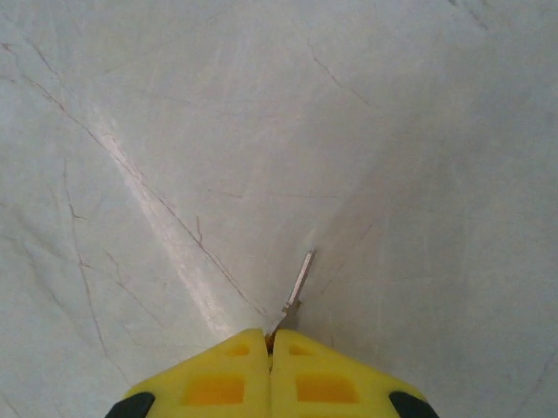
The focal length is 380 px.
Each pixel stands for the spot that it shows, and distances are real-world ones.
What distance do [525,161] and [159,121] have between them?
85 millimetres

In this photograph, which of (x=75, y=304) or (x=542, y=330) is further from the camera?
(x=75, y=304)

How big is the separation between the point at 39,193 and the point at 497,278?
0.123 meters

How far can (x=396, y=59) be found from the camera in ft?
0.267

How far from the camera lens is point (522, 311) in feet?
0.285

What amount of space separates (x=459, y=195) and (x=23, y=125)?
0.381 feet

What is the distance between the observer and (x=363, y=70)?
8.3 cm

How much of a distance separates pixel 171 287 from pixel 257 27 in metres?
0.071

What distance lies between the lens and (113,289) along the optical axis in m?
0.108

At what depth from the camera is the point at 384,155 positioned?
3.38 inches

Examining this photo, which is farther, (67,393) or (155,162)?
(67,393)

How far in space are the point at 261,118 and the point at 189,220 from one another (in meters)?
0.033

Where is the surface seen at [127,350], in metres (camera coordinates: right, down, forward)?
(-0.046, 0.044, 0.112)

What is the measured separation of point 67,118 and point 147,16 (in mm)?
36

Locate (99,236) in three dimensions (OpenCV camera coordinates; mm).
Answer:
(-52, 8, 106)

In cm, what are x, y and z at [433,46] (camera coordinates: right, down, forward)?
(3.2, -3.4, 7.9)

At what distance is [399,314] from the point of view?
9.3cm

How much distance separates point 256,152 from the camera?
9.2cm

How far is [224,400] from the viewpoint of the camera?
73 mm

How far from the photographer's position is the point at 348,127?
0.282 feet

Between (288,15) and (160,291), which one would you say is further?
(160,291)
